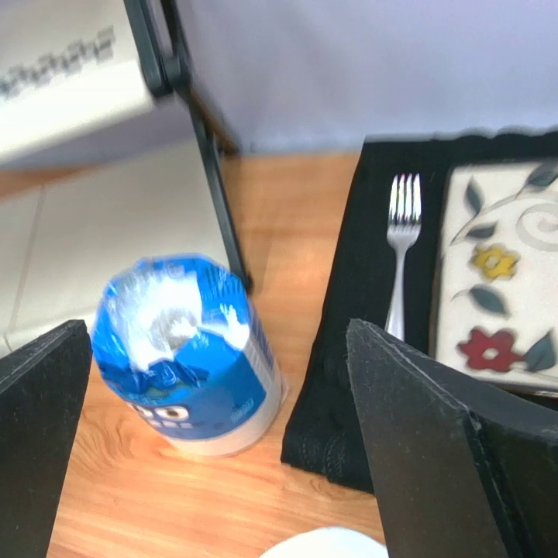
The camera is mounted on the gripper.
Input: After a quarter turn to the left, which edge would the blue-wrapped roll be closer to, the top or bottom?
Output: Bottom
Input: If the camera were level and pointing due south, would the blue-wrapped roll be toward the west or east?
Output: East
